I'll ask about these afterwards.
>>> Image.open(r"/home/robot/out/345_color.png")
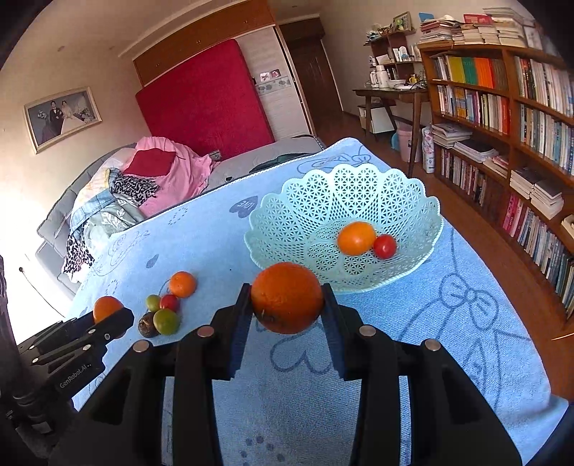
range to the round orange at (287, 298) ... 4 in.
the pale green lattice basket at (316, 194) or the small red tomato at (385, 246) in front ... The small red tomato.
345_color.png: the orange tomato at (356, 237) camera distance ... 9 in.
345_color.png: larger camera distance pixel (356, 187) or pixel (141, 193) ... Pixel (141, 193).
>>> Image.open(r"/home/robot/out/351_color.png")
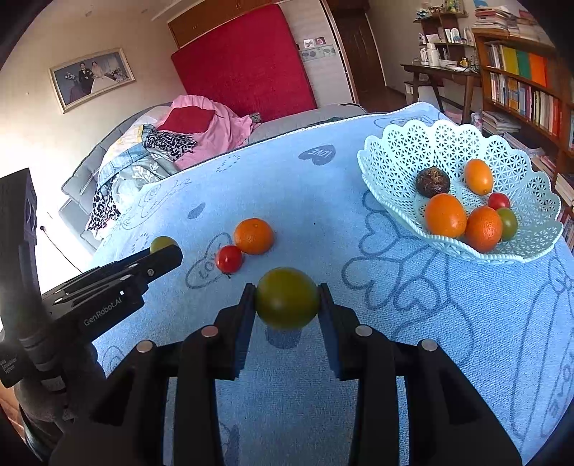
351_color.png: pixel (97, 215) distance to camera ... 45 in.
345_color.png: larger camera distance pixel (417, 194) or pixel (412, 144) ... Pixel (412, 144).
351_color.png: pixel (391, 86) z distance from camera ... 138 in.
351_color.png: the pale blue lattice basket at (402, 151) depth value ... 9 in.
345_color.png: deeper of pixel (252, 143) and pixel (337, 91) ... Pixel (337, 91).
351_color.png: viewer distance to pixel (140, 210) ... 17 in.
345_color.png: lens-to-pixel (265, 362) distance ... 7 in.
